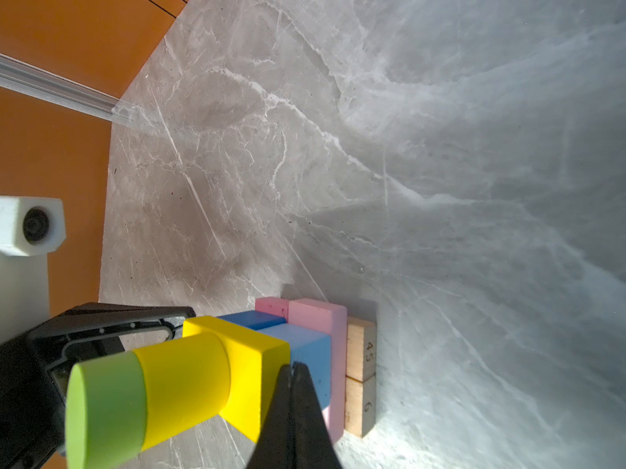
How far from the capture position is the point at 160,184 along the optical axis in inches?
13.95

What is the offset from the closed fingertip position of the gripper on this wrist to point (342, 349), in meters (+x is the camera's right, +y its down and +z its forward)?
(0.023, 0.006, 0.040)

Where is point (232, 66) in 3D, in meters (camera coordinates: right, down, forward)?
(-0.081, -0.158, 0.254)

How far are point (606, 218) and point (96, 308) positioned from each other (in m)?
0.249

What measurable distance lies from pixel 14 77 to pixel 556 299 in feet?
2.741

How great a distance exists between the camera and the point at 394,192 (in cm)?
14.4

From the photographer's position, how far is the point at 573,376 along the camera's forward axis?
100 mm

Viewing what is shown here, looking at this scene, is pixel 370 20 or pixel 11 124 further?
pixel 11 124

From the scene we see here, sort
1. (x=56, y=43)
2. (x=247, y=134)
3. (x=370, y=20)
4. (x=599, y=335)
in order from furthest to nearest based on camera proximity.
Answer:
(x=56, y=43) → (x=247, y=134) → (x=370, y=20) → (x=599, y=335)

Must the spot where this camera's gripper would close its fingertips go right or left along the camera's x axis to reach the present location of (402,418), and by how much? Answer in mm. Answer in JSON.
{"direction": "right", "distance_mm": 52}

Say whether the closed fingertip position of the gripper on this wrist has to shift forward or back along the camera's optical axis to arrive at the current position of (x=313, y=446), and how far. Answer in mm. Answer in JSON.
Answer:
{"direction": "back", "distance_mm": 34}

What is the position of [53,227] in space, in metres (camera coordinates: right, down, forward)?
(-0.163, -0.004, 0.153)

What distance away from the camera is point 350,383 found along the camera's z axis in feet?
0.448

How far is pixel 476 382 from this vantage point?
0.384 feet

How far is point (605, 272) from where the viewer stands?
9.7 cm

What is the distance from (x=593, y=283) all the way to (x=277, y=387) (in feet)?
0.365

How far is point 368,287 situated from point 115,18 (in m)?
0.557

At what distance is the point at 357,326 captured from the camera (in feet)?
0.448

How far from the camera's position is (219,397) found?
98mm

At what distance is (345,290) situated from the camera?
0.520 feet

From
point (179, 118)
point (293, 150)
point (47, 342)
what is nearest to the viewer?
point (47, 342)

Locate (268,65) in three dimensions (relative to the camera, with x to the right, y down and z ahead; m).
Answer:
(-0.039, -0.135, 0.218)

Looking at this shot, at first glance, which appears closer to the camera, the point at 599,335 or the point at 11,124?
the point at 599,335

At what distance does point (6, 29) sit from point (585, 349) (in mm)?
774

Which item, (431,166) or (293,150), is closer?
(431,166)

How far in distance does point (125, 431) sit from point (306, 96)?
0.193 m

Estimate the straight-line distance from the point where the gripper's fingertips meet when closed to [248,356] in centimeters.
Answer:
1.7
